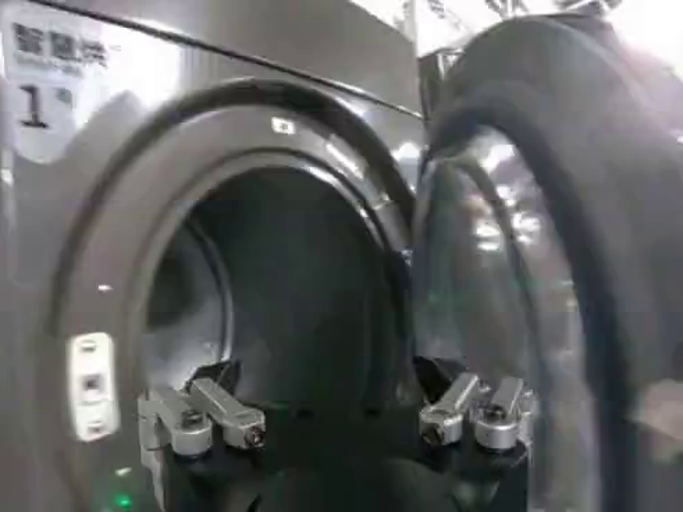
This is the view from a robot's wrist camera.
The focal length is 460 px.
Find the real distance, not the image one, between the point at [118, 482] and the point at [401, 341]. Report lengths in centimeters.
42.0 cm
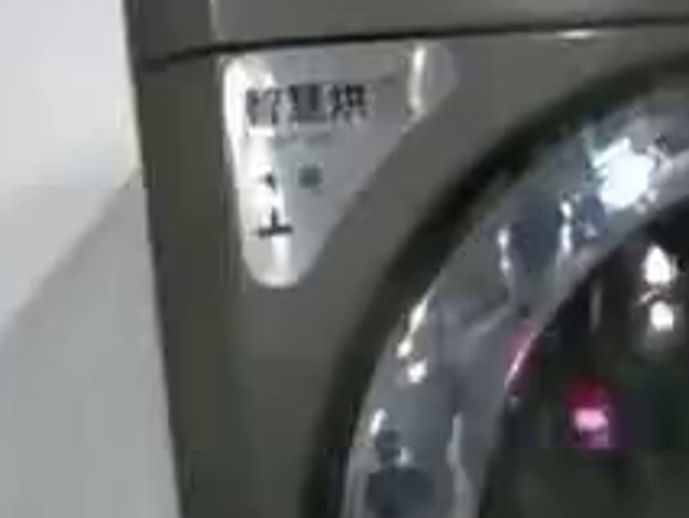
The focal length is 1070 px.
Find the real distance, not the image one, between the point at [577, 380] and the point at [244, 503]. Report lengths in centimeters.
20.8 cm
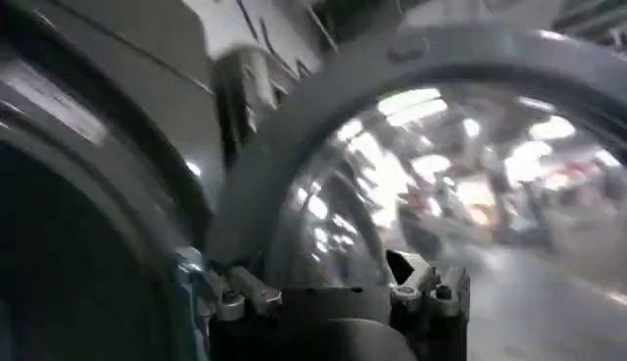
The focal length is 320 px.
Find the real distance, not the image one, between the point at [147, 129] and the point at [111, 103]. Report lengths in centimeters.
4.1 cm
